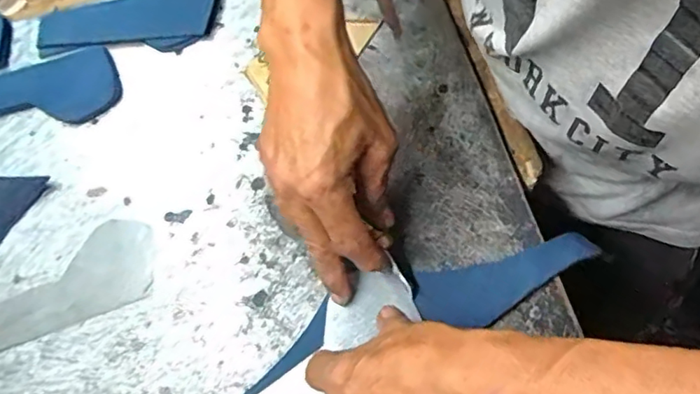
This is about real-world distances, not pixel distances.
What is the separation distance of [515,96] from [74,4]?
41.4 cm

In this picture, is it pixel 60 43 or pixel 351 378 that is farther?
pixel 60 43

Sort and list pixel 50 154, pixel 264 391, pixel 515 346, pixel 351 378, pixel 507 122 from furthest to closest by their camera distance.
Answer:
pixel 50 154 > pixel 507 122 > pixel 264 391 > pixel 351 378 > pixel 515 346

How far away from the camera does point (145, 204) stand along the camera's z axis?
0.45 metres

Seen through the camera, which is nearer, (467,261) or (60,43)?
(467,261)

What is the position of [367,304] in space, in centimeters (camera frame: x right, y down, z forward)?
(1.4, 7.2, 38.4)

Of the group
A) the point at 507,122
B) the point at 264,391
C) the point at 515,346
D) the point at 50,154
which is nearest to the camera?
the point at 515,346

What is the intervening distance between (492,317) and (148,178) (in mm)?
280

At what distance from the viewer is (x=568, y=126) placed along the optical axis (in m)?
0.33

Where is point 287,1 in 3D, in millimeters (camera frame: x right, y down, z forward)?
(-34, -112, 322)

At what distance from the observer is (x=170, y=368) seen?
15.64 inches

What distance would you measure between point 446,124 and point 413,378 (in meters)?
0.22

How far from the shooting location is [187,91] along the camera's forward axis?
486 millimetres

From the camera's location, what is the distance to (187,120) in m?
0.47

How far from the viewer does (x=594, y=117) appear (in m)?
0.30

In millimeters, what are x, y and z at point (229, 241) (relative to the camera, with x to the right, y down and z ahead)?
(-83, 31, 426)

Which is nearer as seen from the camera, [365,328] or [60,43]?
[365,328]

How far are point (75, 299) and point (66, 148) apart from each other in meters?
0.12

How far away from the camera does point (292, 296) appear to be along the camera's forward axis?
15.80 inches

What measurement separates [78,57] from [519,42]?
1.252 ft

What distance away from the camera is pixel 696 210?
0.41m

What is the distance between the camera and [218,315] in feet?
1.33

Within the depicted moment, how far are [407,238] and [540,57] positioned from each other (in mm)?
159
